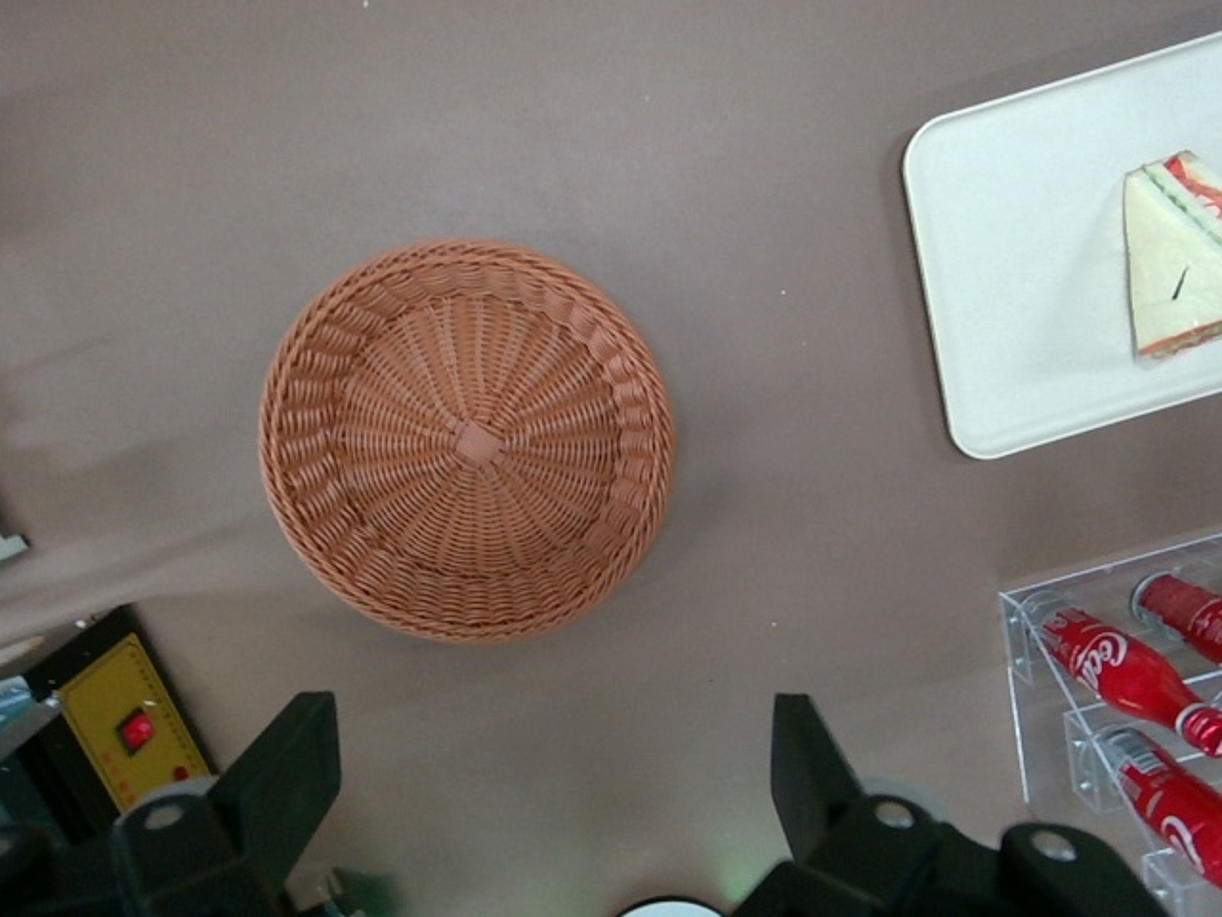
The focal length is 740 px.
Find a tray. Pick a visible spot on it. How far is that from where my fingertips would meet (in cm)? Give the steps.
Where the fingertips would meet: at (561, 705), depth ~ 16.3 cm
Tray: at (1011, 287), depth ~ 57.2 cm
Forward = object depth - fingertip depth = 57.2 - 16.3 = 40.9 cm
Right of the fingertips ~ 31.9 cm
Down from the fingertips ~ -19.3 cm
Straight-line distance = sqrt(forward**2 + right**2 + down**2) = sqrt(40.9**2 + 31.9**2 + (-19.3)**2) = 55.3 cm
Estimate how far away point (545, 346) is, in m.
0.56
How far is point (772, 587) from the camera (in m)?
0.62
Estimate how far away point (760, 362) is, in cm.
57.8
